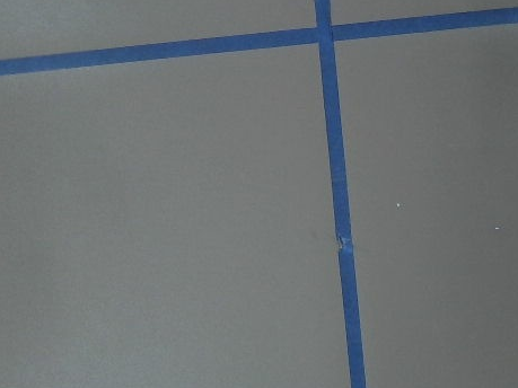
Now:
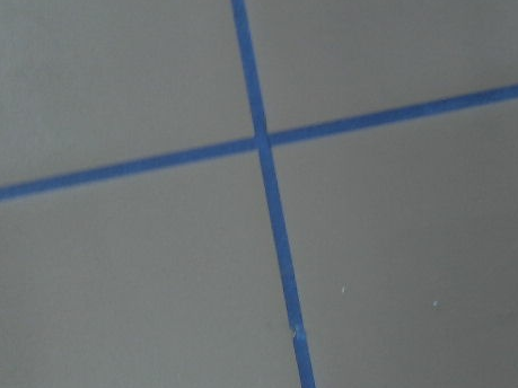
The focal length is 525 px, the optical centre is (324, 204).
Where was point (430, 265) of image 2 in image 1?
[494, 187]
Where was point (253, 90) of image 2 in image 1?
out of view
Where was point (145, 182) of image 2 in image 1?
[191, 67]
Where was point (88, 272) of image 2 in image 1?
[122, 161]
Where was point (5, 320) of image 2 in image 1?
[28, 205]
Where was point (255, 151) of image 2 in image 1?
[315, 44]
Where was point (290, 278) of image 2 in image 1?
[342, 186]
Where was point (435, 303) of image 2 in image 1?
[494, 228]
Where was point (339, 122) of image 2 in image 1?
[412, 19]
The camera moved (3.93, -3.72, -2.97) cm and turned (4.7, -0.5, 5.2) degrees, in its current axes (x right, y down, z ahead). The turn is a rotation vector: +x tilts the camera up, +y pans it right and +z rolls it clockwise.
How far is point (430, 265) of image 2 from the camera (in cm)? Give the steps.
Match in image 1: (494, 187)
Lens distortion: small
Corrected for the turn = (494, 187) rotated by (-4.7, 0.5, -5.2) degrees = (499, 214)
Parallax in x = 499 - 430 = 69 px
Pixels from centre = 499 - 324 = 175 px
Depth = (focal length × move right - pixels from centre × move ahead) / parallax = (525 × 3.93 - 175 × (-2.97)) / 69 = (2063.25 - (-519.75)) / 69 = 2583 / 69 = 37.4 cm
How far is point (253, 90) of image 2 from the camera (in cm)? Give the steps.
Match in image 1: out of view, so can't triangulate
Depth by eye ≈ 38.1 cm
